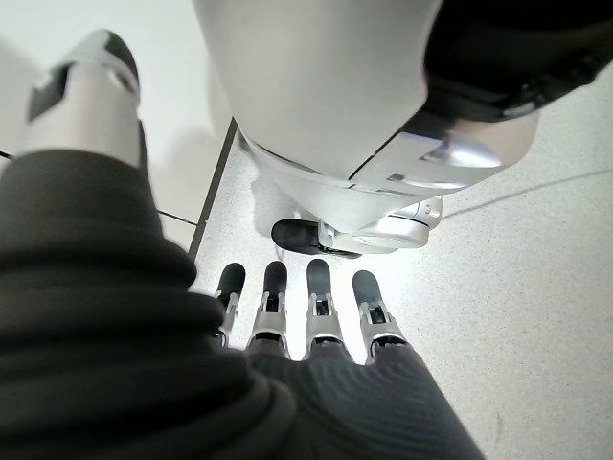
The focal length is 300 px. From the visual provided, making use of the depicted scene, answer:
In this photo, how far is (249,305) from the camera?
58.3 centimetres

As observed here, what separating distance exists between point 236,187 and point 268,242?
137mm

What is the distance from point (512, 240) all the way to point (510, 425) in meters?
0.346

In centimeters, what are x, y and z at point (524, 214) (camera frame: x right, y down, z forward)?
(49.8, 0.3, 64.2)

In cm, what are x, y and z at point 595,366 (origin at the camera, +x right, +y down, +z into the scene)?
(60.0, 29.8, 59.4)

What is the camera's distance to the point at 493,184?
0.650 m

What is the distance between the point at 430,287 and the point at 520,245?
21.1 cm

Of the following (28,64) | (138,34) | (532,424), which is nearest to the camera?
(28,64)

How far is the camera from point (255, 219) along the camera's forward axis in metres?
0.620

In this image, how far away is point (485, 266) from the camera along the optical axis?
0.619 m

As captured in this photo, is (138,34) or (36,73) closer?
(36,73)

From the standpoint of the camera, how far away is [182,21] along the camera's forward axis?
0.369 meters

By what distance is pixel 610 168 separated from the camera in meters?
0.673

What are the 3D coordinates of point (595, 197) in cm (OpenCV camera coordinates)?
(66.1, -3.2, 65.7)

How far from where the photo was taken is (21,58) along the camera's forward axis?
208 millimetres

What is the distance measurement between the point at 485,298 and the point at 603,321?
24.2cm

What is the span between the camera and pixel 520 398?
1.898 ft

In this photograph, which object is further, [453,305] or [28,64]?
[453,305]

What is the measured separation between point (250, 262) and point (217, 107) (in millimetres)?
296

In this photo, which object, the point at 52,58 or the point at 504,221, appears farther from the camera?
the point at 504,221

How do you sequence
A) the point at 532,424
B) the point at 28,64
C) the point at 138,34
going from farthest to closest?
the point at 532,424, the point at 138,34, the point at 28,64

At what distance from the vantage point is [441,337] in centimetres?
59.0

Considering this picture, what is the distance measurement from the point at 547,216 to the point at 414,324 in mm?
368
